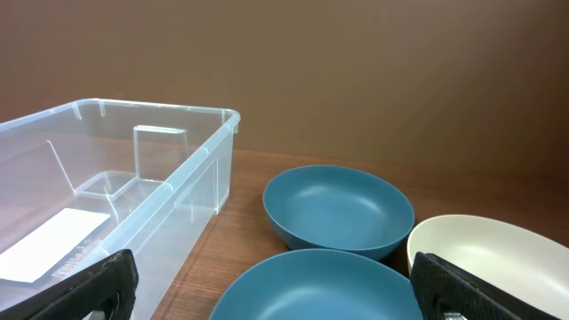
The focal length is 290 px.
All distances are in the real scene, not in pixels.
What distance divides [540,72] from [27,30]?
100.1 centimetres

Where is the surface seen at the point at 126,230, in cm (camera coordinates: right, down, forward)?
(-10.1, 4.7, 18.7)

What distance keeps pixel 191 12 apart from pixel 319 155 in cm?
37.7

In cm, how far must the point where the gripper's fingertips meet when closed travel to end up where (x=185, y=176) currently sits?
19.2

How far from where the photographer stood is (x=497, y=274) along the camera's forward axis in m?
0.336

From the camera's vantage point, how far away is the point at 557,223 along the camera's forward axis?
1.440 ft

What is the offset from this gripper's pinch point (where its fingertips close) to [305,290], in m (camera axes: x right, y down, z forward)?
(0.024, 0.097, 0.193)

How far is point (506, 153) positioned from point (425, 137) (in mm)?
162

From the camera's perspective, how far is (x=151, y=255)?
229 mm

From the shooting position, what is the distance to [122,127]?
0.479 meters

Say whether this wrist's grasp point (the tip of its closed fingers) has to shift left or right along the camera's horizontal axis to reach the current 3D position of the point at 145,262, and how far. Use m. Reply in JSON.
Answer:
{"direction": "left", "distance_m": 0.104}

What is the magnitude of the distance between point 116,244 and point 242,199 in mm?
288

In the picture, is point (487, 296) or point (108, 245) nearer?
point (487, 296)

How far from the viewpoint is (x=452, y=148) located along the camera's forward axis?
0.582 meters

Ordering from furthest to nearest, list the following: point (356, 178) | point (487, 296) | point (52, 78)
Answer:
point (52, 78) → point (356, 178) → point (487, 296)

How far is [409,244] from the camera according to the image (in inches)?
11.98

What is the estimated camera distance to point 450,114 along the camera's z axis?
1.817 feet

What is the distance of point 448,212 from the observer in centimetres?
45.2

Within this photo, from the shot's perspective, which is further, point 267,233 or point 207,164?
point 267,233

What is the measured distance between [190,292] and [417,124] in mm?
500

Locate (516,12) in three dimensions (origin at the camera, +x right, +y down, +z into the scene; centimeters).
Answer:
(38.6, -24.0, 46.9)

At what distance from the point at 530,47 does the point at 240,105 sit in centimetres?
53.0

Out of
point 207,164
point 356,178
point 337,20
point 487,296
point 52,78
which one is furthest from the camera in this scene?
point 52,78

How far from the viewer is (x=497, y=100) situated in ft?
1.744

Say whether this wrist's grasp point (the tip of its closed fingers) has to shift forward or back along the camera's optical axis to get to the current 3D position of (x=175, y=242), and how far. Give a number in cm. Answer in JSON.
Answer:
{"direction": "forward", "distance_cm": 18.8}

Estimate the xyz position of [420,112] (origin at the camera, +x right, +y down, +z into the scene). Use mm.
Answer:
(271, -91, 560)

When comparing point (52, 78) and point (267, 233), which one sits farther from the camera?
point (52, 78)
